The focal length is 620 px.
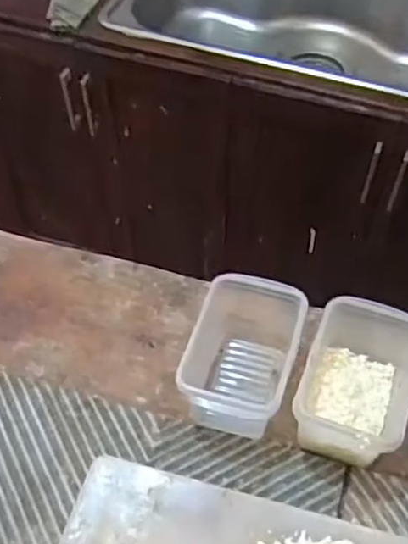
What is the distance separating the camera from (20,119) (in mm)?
1524

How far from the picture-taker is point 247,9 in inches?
63.87

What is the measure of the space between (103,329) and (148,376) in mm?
86

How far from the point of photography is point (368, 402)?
625mm

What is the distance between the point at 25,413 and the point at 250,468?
0.251 m

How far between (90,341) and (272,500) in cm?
28.2

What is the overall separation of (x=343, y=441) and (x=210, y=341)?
0.636 ft

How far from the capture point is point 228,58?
1.254 meters

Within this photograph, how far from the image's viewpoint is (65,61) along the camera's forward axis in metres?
1.368

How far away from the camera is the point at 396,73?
160.8 centimetres

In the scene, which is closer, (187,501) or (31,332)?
(187,501)

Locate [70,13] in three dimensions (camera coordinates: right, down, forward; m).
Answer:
(-0.275, -0.532, 1.359)

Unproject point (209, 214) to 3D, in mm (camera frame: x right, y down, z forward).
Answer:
(15, -140, 1570)

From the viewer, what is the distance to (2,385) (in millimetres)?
683

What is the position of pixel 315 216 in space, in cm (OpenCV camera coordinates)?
(26.0, -12.7, 145.9)

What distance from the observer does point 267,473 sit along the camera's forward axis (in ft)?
2.006

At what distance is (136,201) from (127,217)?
54mm

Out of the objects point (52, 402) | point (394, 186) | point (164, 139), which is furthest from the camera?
point (164, 139)

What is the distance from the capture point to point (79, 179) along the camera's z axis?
1546 mm

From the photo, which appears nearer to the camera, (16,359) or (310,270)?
(16,359)

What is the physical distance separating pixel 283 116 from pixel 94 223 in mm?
559

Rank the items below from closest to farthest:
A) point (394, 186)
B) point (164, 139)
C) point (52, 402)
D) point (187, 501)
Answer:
point (187, 501) < point (52, 402) < point (394, 186) < point (164, 139)
